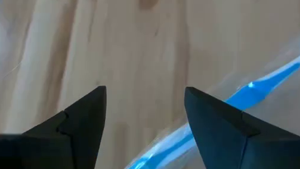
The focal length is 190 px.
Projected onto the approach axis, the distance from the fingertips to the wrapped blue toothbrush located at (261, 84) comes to 1cm.
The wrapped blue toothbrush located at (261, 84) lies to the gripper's right.
